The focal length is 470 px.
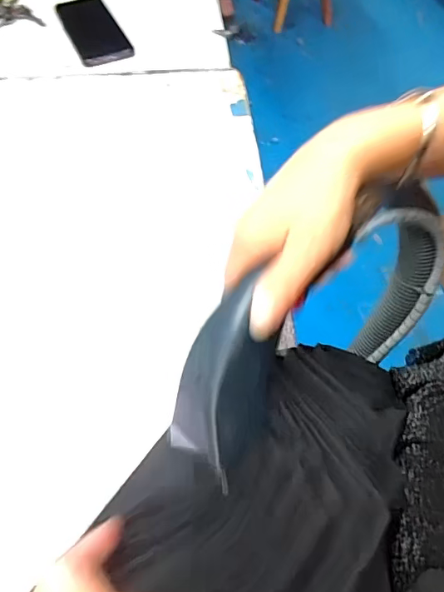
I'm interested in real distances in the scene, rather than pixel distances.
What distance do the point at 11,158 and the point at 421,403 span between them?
0.588 m

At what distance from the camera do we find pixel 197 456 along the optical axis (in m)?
0.327

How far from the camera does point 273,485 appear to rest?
0.279 metres

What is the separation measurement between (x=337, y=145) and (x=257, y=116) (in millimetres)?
1694

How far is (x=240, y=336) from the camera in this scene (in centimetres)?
29.4

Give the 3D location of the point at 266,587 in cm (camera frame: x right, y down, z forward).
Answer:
(2.3, 14.5, 26.6)

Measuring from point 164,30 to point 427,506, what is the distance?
96.2cm

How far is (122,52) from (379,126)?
46.3 cm

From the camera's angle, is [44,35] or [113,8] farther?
[113,8]

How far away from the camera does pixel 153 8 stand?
2.800ft

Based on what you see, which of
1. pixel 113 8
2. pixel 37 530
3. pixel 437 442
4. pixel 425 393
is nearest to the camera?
pixel 437 442

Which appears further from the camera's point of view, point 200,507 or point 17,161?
point 17,161

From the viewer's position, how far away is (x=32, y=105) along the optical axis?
0.601 metres

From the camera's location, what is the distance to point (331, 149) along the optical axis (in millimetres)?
296

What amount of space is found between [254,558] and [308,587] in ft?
0.102

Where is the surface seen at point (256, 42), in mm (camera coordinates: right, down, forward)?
(177, -1300, 2240)

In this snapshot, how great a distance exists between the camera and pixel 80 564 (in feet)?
0.806

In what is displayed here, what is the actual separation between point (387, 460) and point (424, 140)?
193 millimetres

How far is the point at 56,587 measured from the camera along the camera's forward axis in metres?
0.238

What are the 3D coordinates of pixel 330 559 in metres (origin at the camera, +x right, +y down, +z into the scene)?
(0.054, 0.128, 0.256)

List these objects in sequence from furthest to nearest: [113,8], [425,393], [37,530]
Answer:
[113,8], [37,530], [425,393]

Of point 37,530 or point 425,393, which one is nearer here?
point 425,393

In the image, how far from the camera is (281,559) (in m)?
0.266
